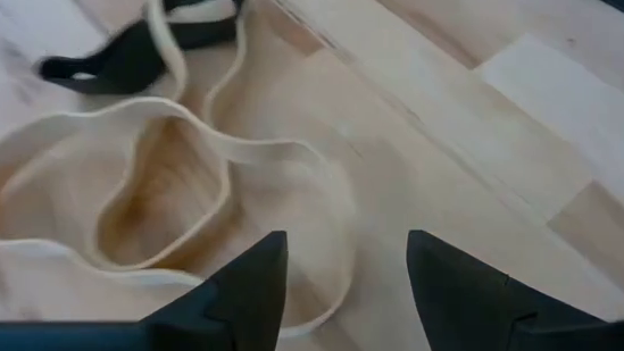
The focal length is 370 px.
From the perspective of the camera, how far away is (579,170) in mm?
147

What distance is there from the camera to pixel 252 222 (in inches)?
5.53

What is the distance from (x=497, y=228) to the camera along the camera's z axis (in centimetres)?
13.7

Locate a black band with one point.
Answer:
[140, 46]

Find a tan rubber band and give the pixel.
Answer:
(158, 193)

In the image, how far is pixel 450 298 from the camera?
0.257ft

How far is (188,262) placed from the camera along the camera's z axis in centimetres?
13.3

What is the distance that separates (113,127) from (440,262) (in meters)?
0.14

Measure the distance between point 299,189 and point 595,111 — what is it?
0.448 feet

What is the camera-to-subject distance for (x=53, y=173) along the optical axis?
0.501 ft

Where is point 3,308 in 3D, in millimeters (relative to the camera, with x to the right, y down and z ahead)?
(-107, 46, 127)

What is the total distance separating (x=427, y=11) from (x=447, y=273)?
6.37 inches

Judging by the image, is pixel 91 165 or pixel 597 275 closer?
pixel 597 275

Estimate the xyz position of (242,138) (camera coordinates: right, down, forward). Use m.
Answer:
(-0.030, -0.016, 0.159)

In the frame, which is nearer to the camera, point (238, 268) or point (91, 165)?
point (238, 268)

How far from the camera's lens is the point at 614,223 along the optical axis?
0.14 m

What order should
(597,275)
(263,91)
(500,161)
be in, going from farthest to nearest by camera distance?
1. (263,91)
2. (500,161)
3. (597,275)

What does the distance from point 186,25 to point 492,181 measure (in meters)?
0.15

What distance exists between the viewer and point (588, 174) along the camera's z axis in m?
0.15
